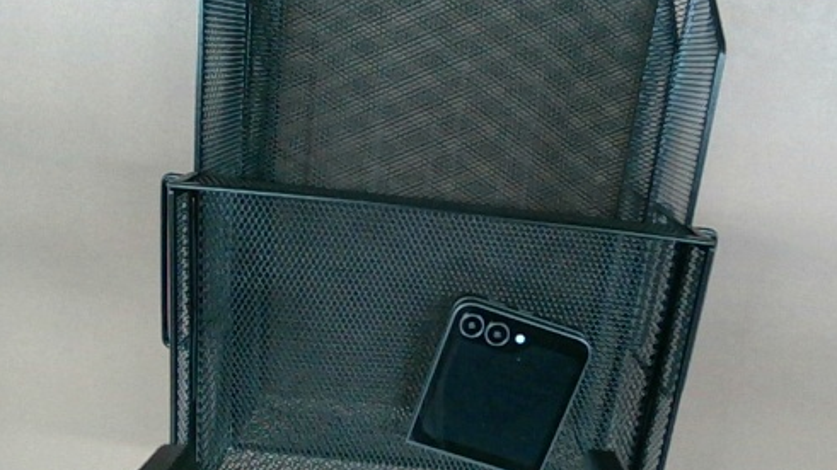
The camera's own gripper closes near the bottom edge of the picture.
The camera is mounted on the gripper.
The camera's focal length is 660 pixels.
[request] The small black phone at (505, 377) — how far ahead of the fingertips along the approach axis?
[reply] 6.3 in
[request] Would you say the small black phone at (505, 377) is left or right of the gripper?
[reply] Right
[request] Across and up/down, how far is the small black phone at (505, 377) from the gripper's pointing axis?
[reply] 1.8 in right, 1.3 in down
